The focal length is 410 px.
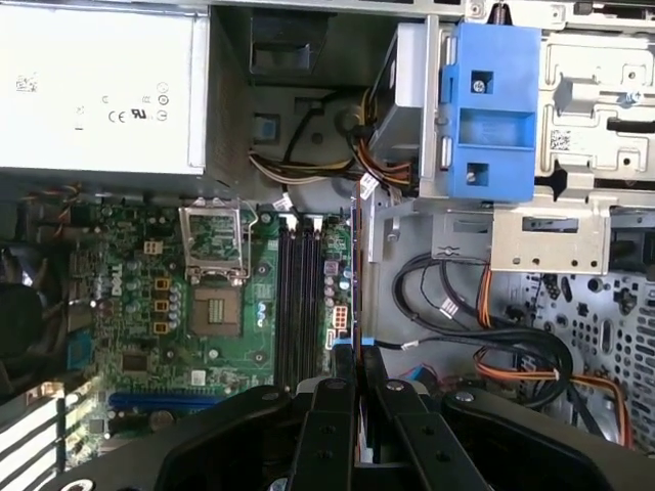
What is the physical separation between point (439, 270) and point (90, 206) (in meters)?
0.30

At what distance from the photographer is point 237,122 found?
27.5 cm

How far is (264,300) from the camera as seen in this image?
1.120ft

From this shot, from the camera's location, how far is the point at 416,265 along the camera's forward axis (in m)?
0.35

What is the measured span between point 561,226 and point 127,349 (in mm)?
331

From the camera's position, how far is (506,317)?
0.36 metres

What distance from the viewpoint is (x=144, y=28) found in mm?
192

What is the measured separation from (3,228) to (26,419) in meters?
0.15

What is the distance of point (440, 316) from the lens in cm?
35.8

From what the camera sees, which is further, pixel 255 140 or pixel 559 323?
pixel 255 140

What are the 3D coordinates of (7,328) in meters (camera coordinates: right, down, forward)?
(-0.186, 0.046, 0.232)

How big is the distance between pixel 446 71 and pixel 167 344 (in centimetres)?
29.3

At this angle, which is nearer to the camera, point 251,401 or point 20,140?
point 251,401

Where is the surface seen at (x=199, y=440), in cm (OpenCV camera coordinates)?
(-2.9, 4.2, 8.9)

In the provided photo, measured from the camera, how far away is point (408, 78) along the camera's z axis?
19.7cm

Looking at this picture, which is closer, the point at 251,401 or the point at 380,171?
the point at 251,401

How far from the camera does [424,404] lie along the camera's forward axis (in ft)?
0.35
